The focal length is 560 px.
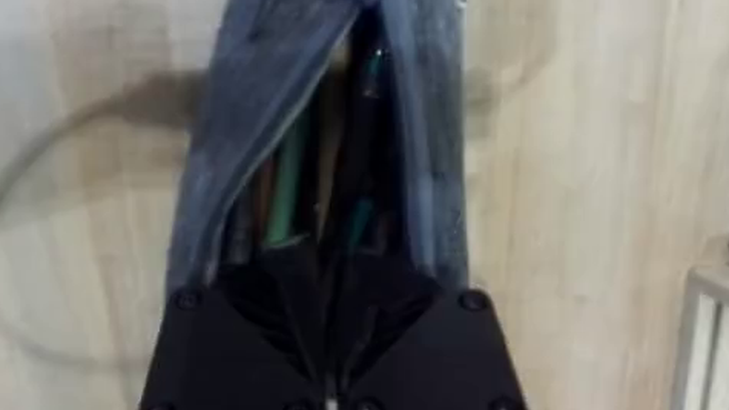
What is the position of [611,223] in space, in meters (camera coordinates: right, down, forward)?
(0.127, 0.010, 0.299)

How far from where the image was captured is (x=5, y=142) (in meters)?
0.229

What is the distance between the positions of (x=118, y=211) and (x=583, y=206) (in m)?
0.226

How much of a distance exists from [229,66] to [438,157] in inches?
3.21

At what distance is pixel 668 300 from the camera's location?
31.8 centimetres

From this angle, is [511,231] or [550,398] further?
[550,398]

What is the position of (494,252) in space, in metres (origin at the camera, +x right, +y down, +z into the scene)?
(0.065, 0.024, 0.289)

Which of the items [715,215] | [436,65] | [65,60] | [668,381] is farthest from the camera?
[668,381]

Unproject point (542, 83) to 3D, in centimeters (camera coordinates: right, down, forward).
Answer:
(8.3, -5.7, 27.2)

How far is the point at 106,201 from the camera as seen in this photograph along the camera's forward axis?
0.800 ft

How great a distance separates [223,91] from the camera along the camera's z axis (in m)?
0.200

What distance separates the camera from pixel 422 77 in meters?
0.183

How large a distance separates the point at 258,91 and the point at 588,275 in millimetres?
205

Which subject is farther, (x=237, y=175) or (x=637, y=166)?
(x=637, y=166)

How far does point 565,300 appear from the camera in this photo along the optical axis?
30.4cm

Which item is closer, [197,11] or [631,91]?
[197,11]

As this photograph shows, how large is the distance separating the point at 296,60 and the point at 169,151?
9.0cm

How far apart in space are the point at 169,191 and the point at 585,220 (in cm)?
20.6

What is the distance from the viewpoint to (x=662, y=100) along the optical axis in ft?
0.943

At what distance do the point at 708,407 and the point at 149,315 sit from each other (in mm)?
304

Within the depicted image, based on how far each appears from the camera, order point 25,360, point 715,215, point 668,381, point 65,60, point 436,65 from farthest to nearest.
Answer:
point 668,381, point 715,215, point 25,360, point 65,60, point 436,65

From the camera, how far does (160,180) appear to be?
0.247 m

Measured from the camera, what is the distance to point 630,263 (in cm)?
30.7
